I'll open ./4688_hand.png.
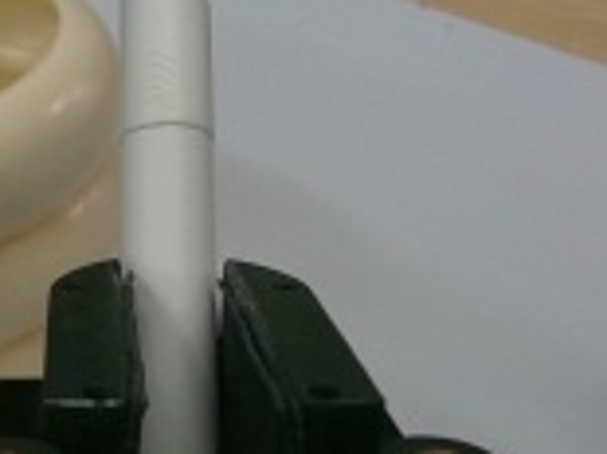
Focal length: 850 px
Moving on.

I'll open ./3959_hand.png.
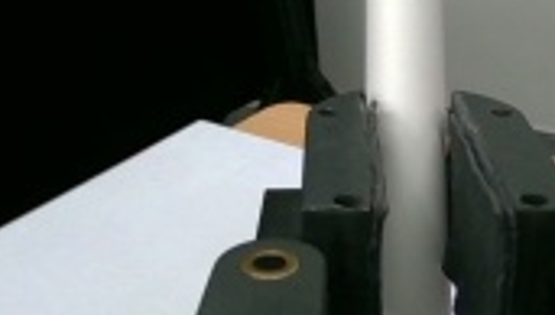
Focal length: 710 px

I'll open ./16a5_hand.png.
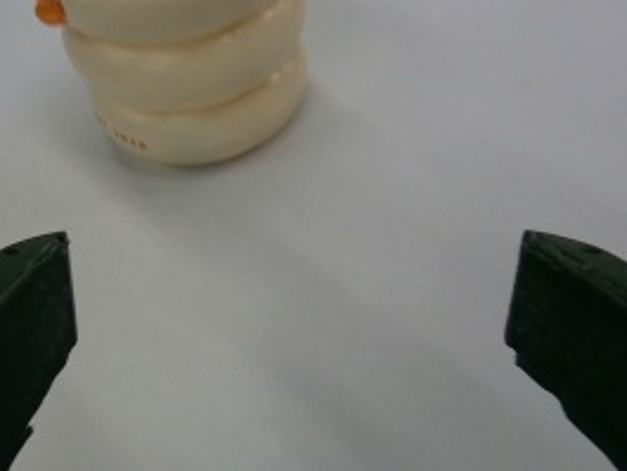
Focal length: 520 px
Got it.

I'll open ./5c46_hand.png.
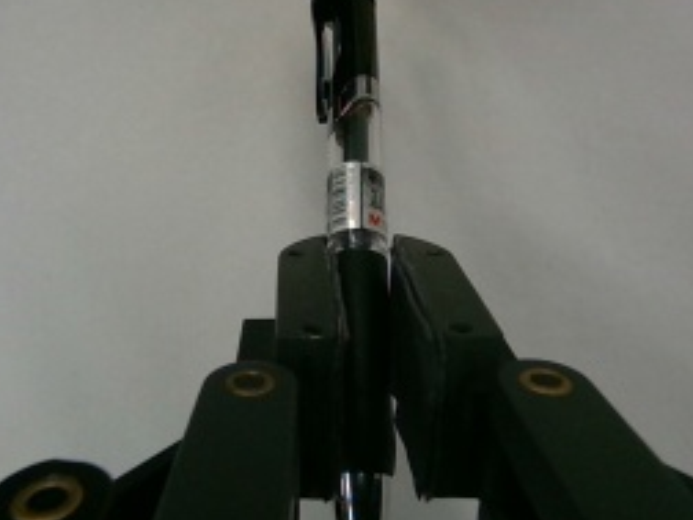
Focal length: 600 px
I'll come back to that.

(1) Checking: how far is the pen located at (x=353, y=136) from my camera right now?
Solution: Maybe 10.6 cm.
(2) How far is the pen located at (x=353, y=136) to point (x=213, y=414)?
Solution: Just about 6.0 cm.
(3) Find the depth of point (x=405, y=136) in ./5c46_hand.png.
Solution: The camera is 16.9 cm from point (x=405, y=136) in ./5c46_hand.png.
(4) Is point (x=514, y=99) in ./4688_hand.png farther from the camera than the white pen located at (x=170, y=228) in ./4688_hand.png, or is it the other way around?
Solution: It's point (x=514, y=99) in ./4688_hand.png.
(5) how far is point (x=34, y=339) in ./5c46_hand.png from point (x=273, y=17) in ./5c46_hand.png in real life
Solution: My estimate is 12.4 cm.
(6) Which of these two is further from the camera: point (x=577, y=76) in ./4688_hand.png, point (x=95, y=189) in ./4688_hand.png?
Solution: I'd go with point (x=577, y=76) in ./4688_hand.png.
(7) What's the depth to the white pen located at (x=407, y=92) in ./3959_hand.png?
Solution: Estimated at 10.1 cm.
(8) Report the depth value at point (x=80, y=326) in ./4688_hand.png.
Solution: Roughly 8.4 cm from the viewpoint.
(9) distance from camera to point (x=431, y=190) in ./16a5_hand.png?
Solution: Maybe 22.2 cm.
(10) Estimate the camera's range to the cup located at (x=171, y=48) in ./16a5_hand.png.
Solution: It's 17.3 cm away.
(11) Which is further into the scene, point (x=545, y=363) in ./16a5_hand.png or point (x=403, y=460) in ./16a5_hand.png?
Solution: Probably point (x=403, y=460) in ./16a5_hand.png.
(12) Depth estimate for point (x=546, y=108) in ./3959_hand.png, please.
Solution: 153.7 cm, roughly.
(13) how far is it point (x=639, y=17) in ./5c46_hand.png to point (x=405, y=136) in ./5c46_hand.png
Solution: Around 7.5 cm.
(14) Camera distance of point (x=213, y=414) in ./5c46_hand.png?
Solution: Approximately 6.3 cm.
